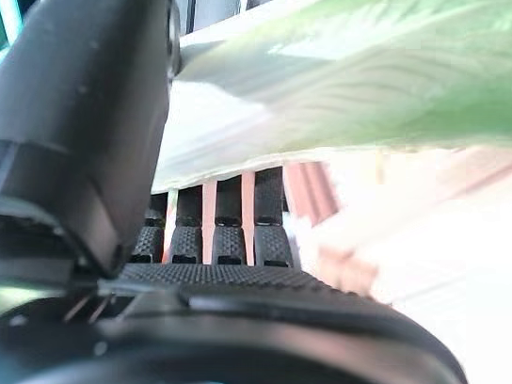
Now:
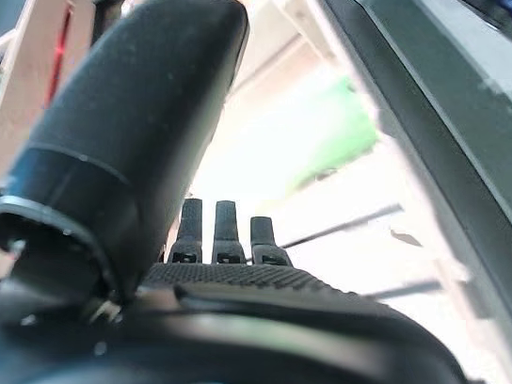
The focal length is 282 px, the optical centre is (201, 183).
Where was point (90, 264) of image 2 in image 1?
on the gripper
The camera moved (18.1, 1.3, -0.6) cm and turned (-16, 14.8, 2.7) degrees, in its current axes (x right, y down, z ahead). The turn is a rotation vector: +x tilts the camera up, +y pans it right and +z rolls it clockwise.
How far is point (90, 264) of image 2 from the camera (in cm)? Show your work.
In image 1: it moves with the camera, so can't triangulate
Depth by eye ≈ 5.2 cm
